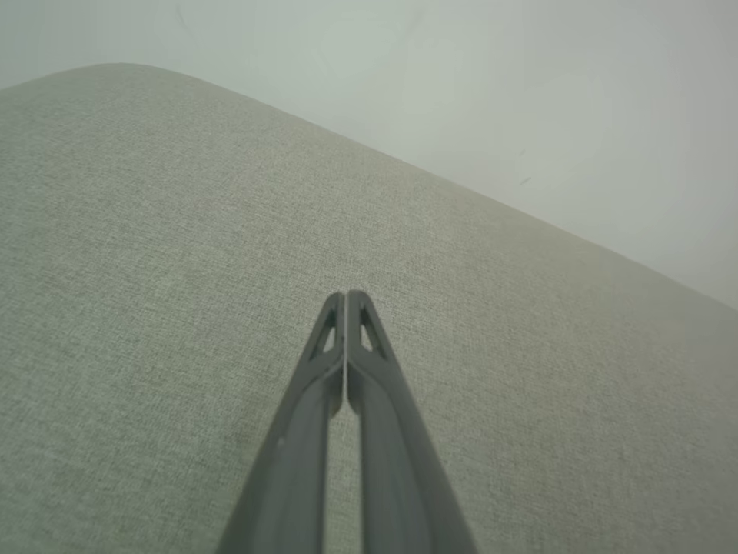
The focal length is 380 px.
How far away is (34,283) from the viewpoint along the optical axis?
0.515ft

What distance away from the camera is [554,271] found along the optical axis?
0.349m

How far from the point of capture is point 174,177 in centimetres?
24.3

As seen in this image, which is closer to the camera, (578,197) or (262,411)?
(262,411)

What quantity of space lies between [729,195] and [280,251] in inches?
30.06

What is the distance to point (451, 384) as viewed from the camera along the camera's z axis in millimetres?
206

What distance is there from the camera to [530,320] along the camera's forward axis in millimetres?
272

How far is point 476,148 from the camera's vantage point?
605 mm

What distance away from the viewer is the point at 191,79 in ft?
1.394

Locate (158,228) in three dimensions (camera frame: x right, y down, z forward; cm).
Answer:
(-12.1, -2.8, 20.5)

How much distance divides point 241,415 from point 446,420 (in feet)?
0.333

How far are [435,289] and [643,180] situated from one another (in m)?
0.560

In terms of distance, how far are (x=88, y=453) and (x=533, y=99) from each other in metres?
0.639

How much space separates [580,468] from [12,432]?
10.32 inches

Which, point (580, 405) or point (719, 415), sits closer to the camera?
point (580, 405)

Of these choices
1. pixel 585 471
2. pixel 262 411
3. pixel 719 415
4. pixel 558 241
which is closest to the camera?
pixel 262 411

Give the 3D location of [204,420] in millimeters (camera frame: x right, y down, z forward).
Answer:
(-68, 60, 147)

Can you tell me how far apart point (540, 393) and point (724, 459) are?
0.151 metres

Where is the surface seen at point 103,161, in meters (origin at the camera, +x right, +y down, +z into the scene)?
(-0.174, -0.076, 0.230)

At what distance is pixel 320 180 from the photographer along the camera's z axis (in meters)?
0.309

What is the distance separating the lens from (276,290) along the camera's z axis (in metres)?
0.204

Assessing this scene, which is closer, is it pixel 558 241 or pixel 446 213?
pixel 446 213

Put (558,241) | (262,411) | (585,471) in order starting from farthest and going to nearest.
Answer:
(558,241)
(585,471)
(262,411)
